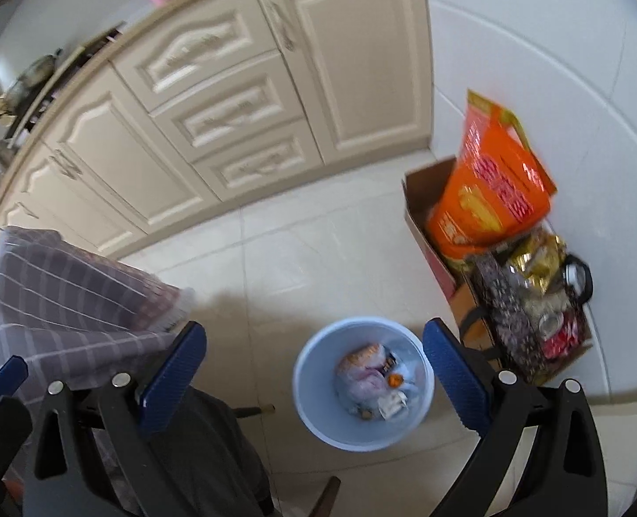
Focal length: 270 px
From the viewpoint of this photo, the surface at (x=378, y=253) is 82 centimeters away.
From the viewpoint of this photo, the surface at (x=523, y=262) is 37 centimeters away.
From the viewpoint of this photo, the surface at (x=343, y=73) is 62 centimeters away.
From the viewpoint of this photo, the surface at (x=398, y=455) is 55 centimeters away.
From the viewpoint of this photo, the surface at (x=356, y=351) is 66 centimeters away.
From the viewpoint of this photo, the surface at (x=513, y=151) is 41 centimeters away.
